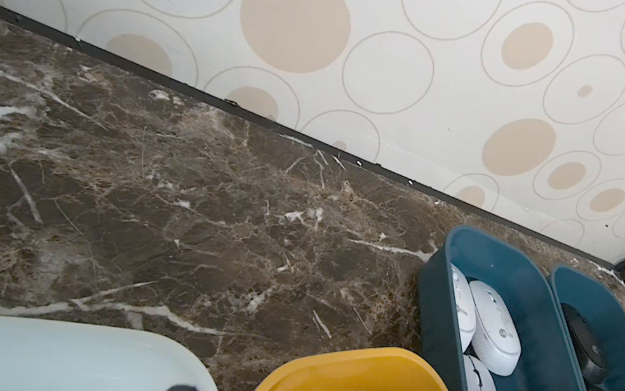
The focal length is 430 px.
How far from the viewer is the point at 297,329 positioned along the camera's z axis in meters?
0.364

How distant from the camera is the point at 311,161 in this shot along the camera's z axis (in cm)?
47.6

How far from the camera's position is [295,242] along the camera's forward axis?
408mm

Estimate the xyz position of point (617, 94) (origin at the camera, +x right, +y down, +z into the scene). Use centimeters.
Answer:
(38.5, -11.9, 46.4)

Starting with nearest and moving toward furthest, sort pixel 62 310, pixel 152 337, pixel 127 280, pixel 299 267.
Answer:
pixel 152 337
pixel 62 310
pixel 127 280
pixel 299 267

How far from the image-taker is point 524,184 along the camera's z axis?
1.956 feet

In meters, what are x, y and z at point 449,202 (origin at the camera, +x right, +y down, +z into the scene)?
(0.199, 0.010, 0.591)

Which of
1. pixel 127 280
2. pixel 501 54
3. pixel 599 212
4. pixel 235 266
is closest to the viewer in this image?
pixel 127 280

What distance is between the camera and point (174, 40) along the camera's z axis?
17.63 inches

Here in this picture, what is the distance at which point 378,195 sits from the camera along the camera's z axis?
1.637 ft

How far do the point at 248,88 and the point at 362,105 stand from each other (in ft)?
0.417

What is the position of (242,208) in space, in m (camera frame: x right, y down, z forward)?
(-0.057, 0.010, 0.402)

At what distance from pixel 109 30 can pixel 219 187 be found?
17.7 centimetres

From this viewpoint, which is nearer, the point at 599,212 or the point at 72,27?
the point at 72,27

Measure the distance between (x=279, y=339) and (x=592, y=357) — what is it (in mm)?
403

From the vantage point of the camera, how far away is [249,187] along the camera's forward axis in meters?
0.418

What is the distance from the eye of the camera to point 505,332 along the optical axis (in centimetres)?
42.6

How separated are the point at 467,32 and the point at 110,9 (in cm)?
33.9

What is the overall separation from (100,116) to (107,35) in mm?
100

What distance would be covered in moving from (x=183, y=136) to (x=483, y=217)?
0.437m

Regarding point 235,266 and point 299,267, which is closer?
point 235,266

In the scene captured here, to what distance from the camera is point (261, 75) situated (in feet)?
1.552

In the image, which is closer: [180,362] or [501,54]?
[180,362]
